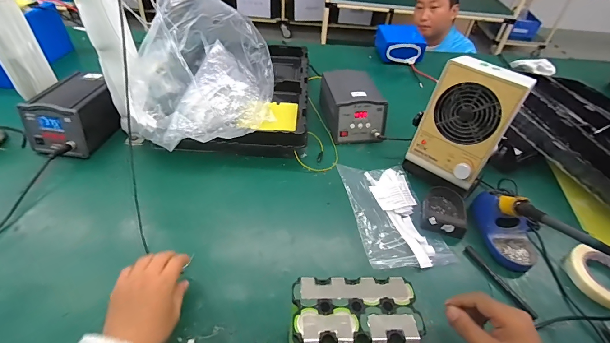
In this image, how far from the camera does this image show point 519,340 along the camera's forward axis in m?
0.353

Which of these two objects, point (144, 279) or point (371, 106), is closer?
point (144, 279)

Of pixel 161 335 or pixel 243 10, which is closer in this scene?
pixel 161 335

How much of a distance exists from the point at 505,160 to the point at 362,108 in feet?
1.102

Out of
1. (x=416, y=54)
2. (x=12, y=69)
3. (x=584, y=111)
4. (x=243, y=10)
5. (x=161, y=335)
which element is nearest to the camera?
(x=161, y=335)

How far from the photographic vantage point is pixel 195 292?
1.608ft

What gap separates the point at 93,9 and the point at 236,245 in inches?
18.80

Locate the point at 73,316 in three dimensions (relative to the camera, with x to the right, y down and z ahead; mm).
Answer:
(-339, 211, 470)

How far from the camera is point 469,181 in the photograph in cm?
60.8

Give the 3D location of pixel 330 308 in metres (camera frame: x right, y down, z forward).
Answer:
(0.027, 0.146, 0.342)

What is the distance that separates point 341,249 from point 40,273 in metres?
0.477

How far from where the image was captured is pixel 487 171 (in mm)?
709

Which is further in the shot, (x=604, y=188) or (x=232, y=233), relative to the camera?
(x=604, y=188)

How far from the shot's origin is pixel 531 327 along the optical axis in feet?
1.179

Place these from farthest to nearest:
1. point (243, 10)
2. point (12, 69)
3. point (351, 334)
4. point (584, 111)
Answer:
point (243, 10) → point (584, 111) → point (12, 69) → point (351, 334)

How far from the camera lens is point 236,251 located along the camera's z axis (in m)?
0.554

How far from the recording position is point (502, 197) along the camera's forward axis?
1.903 ft

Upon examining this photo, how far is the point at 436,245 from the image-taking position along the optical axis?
57.9 cm

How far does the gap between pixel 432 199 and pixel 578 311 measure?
277 millimetres

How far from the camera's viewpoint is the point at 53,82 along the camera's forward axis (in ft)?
2.294

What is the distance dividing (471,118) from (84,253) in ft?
2.335

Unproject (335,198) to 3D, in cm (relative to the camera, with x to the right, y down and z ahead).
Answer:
(6.0, 5.4, 64.7)

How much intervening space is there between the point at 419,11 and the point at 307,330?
1342mm
